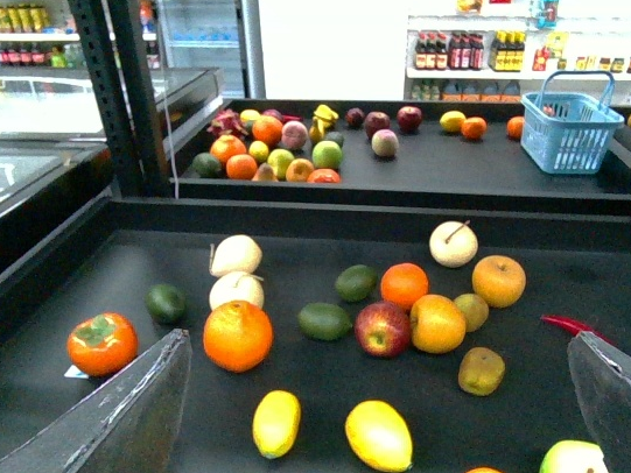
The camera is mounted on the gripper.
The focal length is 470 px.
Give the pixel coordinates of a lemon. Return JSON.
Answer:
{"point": [379, 435]}
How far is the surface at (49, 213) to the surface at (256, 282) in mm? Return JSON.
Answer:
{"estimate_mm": 492}
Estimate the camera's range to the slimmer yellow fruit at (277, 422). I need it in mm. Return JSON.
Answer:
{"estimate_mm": 550}
